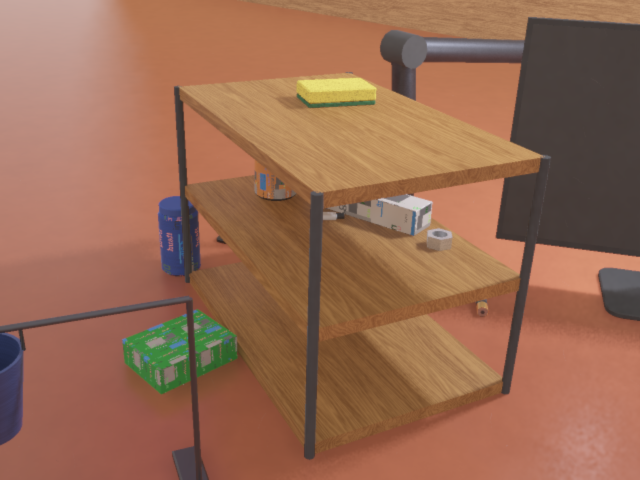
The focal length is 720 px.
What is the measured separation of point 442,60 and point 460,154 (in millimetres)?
595

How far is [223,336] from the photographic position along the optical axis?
1003 millimetres

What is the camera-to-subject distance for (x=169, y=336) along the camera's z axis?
999mm

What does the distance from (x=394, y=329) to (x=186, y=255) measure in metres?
0.373

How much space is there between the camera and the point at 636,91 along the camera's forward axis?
108.5 cm

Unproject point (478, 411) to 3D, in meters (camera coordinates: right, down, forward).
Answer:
(0.206, 0.223, 0.934)

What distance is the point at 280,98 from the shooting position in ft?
3.403

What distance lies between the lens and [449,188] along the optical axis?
1.663 metres

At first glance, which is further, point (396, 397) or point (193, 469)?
point (396, 397)

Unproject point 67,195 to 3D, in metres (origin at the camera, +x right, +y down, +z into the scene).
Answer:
(-0.548, -0.097, 1.556)

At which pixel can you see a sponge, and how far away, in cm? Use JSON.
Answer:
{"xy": [335, 92], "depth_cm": 99.4}

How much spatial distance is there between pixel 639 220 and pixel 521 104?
272mm

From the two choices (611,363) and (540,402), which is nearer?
(540,402)

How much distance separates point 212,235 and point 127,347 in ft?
1.454

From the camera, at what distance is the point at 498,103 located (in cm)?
239.0

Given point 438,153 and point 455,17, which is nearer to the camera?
point 438,153

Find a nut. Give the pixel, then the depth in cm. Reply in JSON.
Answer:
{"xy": [439, 239], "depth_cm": 95.2}

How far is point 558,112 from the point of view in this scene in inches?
44.34

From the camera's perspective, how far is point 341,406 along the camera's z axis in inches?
35.72
